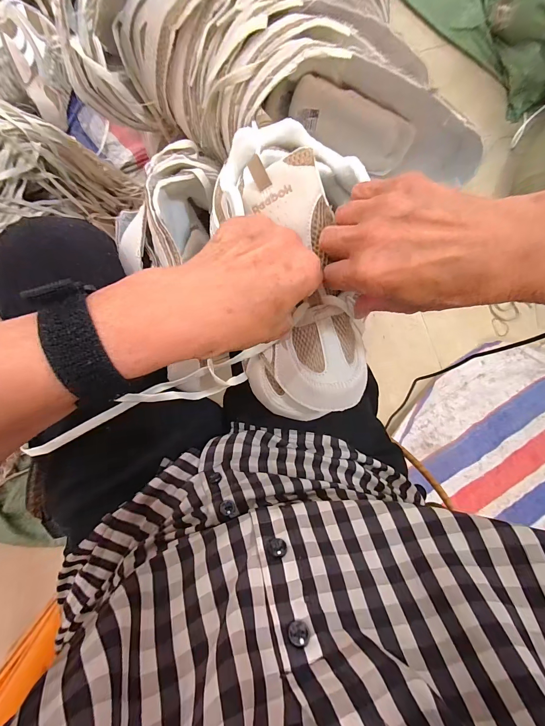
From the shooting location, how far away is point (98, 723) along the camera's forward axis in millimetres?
118

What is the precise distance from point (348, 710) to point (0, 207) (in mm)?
653

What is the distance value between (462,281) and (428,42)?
116.2cm

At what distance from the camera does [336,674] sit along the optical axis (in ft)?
0.472

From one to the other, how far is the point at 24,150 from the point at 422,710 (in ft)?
2.333

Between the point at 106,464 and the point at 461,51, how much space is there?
1.342 meters

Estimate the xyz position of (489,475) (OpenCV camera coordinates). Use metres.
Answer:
(0.570, 0.295, 0.805)

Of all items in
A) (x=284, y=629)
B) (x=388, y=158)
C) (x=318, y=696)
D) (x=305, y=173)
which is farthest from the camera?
(x=388, y=158)

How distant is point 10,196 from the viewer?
0.461 metres

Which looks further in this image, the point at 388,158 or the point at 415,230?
the point at 388,158

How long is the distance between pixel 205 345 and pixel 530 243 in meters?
0.170

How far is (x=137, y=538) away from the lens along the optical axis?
0.882ft

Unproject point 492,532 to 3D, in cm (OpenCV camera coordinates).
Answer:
(12.9, 9.9, 17.9)

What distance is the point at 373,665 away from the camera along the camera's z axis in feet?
0.465

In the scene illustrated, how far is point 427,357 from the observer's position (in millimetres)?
805

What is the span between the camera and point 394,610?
6.67 inches

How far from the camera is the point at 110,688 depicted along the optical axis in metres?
0.130

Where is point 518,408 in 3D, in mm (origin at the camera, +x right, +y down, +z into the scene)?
(660, 123, 822)

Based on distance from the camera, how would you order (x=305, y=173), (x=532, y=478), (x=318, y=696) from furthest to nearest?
1. (x=532, y=478)
2. (x=305, y=173)
3. (x=318, y=696)

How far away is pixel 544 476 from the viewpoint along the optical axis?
2.703 feet

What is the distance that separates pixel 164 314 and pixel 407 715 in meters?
0.202

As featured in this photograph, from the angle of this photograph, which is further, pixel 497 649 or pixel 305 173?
pixel 305 173

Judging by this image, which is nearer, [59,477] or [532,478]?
[59,477]
